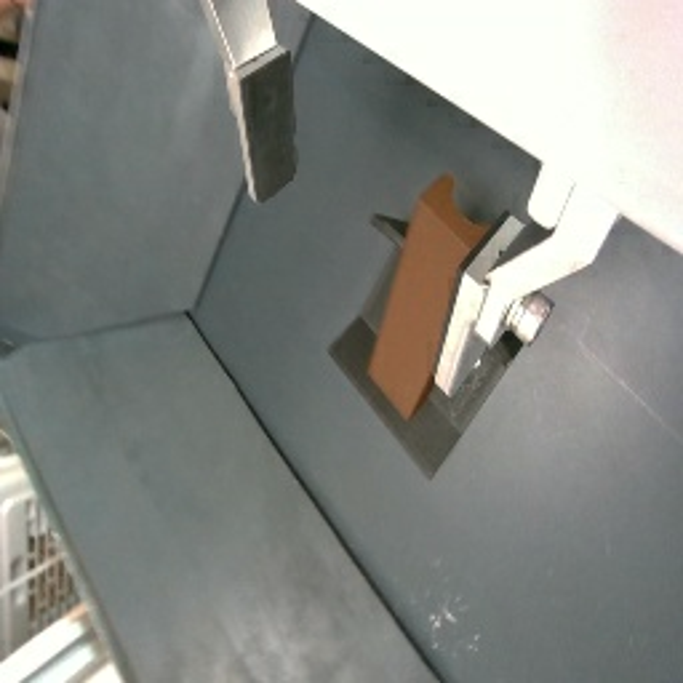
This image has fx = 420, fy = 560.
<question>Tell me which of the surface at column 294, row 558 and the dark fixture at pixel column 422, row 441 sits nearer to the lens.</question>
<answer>dark fixture at pixel column 422, row 441</answer>
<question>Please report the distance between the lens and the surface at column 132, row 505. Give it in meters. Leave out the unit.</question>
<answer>0.425</answer>
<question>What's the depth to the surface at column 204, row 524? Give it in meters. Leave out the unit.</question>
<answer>0.420</answer>
